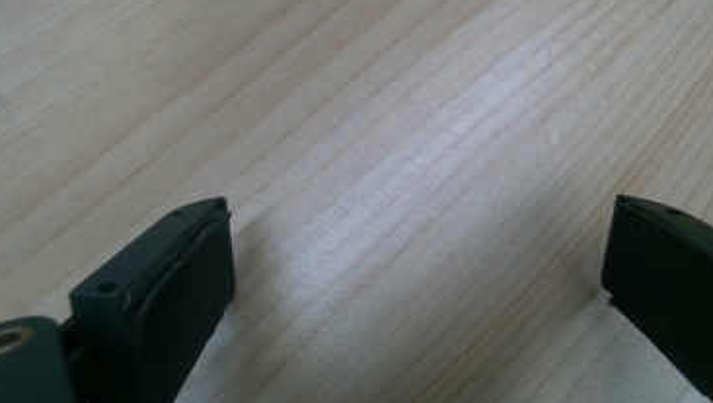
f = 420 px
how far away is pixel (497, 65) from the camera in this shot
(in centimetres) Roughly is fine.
It's roughly 12 cm from the lens.

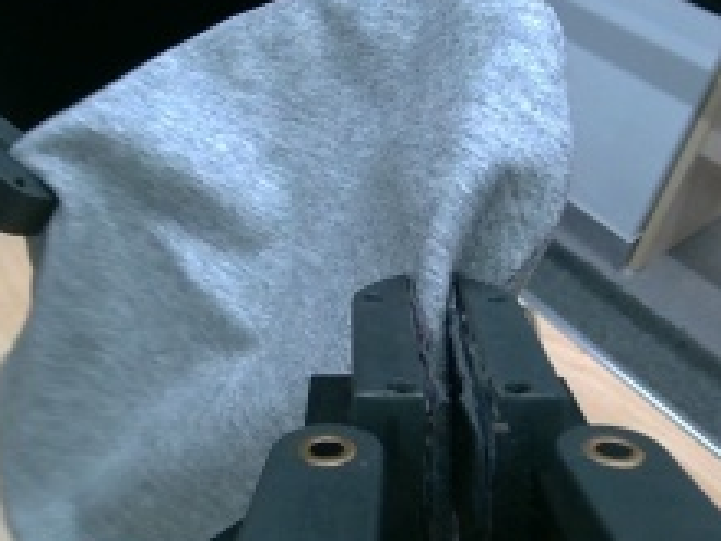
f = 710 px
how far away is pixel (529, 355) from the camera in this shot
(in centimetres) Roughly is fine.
It's roughly 9 cm from the lens.

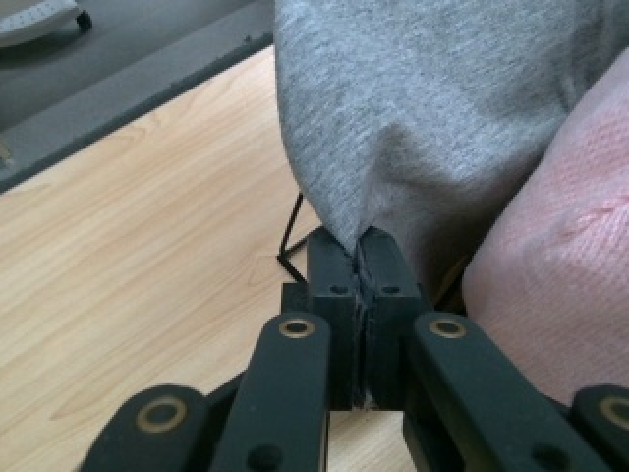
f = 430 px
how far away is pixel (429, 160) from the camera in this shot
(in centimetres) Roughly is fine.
It's roughly 11 cm from the lens.

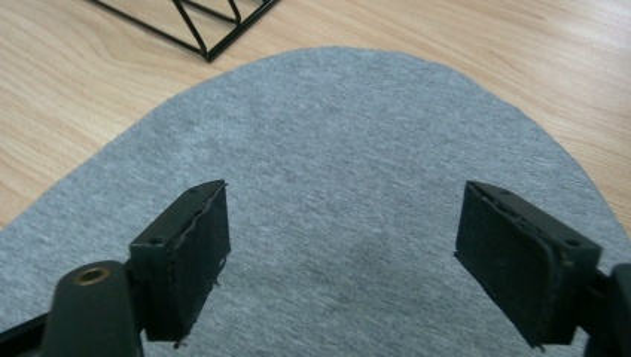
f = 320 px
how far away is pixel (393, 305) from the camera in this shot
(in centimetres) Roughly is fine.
It's roughly 13 cm from the lens.

